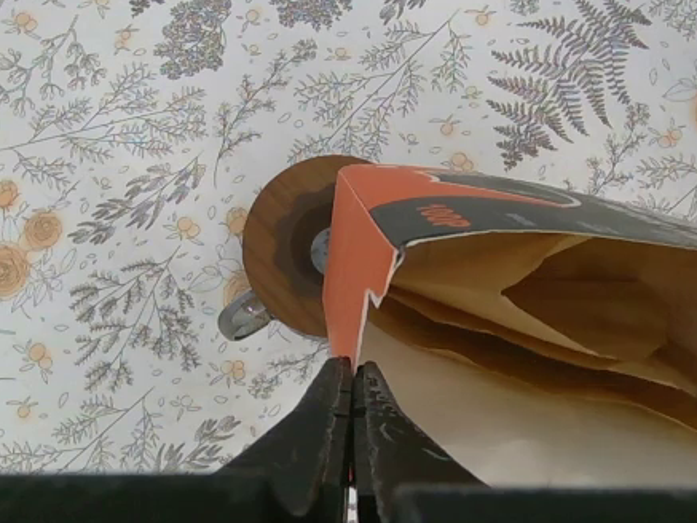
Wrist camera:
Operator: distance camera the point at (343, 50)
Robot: about 46.5 cm
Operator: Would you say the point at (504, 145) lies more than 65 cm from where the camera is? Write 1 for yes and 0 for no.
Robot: 0
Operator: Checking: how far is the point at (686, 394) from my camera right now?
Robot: about 17.2 cm
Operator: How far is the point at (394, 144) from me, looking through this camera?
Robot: about 45.4 cm
